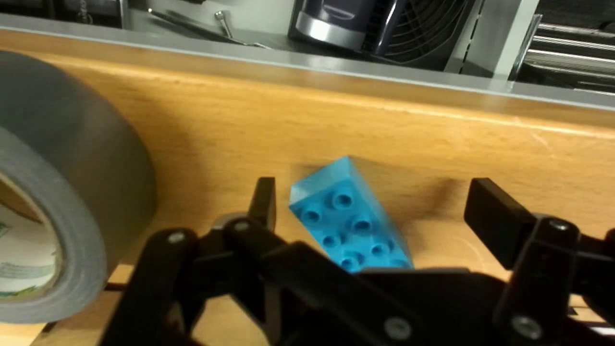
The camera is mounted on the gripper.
Q1. Depth estimate for the spot at pixel (51, 120), please.
A1. 0.129m

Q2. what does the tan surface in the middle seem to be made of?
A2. it looks like it's made of wood.

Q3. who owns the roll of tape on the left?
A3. i can't tell who owns it from the photo.

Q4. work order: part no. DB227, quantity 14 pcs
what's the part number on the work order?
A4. the part number is DB227.

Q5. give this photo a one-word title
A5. gripper

Q6. The blue Lego at pixel (350, 221) and the spot at pixel (362, 330): which of them is farther from the lens?
A6. The blue Lego at pixel (350, 221)

Q7. So how far is the spot at pixel (124, 160) from the blue Lego at pixel (350, 221)?
A7. 0.103m

